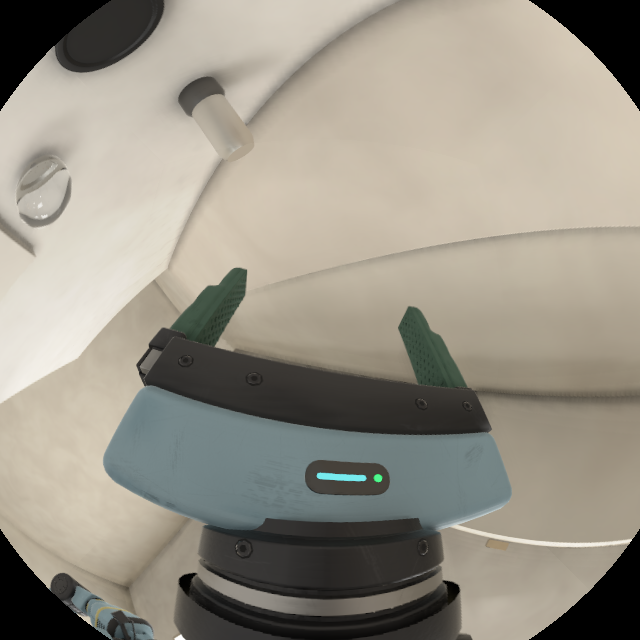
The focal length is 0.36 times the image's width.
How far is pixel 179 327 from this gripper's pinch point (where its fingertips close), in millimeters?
95

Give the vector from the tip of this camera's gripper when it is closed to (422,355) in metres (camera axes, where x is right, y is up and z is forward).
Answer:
(0.052, -0.034, -0.032)

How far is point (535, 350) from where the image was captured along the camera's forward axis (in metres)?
0.28

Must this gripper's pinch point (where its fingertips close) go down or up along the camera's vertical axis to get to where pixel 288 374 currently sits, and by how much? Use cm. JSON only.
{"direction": "down", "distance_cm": 2.9}

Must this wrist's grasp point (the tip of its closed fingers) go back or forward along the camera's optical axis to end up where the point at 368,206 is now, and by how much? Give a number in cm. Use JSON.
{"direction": "forward", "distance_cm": 14.9}

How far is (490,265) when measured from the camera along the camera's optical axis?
256 millimetres

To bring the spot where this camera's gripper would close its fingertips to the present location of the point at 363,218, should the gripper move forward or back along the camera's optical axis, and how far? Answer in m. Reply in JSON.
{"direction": "forward", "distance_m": 0.169}

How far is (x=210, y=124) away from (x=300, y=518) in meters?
0.27

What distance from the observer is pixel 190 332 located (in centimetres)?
8.3

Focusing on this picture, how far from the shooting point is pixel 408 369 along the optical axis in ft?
1.76

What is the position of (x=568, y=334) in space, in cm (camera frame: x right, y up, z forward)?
(40.1, -2.3, 21.4)

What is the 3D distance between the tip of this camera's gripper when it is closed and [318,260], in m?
0.31

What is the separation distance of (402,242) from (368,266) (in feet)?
0.30

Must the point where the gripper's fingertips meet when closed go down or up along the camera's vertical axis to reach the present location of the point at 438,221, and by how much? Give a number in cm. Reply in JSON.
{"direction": "up", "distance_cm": 11.6}

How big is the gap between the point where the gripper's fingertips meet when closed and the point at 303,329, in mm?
555

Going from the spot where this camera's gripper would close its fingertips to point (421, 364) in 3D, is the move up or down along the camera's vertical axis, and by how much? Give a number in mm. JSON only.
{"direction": "down", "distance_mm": 39}

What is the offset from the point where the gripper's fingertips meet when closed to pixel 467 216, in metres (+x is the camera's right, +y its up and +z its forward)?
(0.179, 0.115, 0.074)

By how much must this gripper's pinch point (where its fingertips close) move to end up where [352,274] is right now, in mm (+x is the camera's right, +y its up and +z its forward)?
(57, 73, 279)

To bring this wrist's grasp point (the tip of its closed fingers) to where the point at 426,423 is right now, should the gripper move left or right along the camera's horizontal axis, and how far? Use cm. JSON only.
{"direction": "right", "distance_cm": 2.6}

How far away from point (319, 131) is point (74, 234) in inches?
15.24
